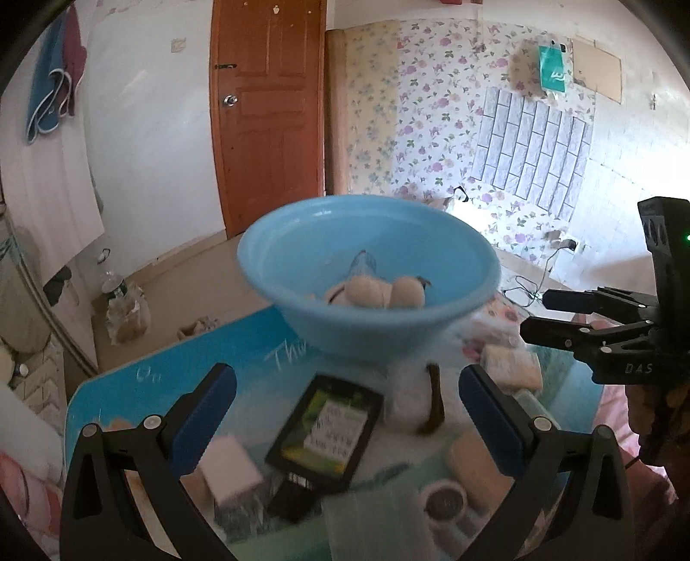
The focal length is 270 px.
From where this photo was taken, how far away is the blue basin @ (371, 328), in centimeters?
From the viewpoint of this photo, the blue basin @ (371, 328) is 15.6 centimeters away.
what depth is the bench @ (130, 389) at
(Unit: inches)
The camera is separated from the bench @ (130, 389) by 7.7 inches.
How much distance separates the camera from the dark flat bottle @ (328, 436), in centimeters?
The dark flat bottle @ (328, 436) appears at a camera distance of 16.3 centimeters.
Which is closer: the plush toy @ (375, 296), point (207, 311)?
The plush toy @ (375, 296) and point (207, 311) differ in depth, and the closer of them is the plush toy @ (375, 296).
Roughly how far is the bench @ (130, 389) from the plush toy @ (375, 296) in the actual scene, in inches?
The actual distance between the bench @ (130, 389) and the plush toy @ (375, 296) is close to 10.5 inches.
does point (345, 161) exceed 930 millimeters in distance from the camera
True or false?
True
